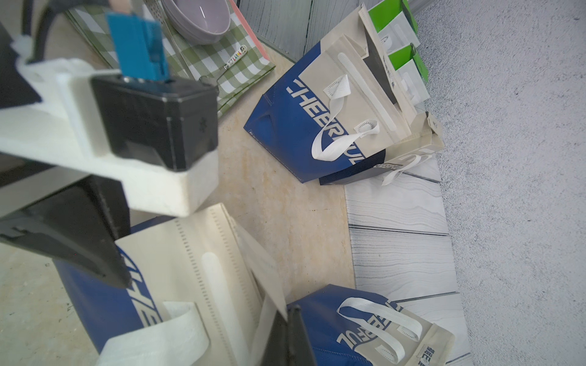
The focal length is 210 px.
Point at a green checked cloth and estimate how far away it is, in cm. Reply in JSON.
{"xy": [206, 57], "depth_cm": 38.6}
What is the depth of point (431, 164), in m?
0.50
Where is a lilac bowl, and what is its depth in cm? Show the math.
Position in the image: (200, 18)
Opposite edges: (171, 22), (230, 22)
Size in the image = 230 - 171 = 59 px
Real size ≈ 9.7 cm
Depth = focal length * real size / size in the image = 210 * 9.7 / 59 = 34.5 cm
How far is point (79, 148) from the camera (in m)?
0.07
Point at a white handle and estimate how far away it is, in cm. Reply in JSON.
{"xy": [361, 304], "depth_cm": 38.6}
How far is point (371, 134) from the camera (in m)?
0.35
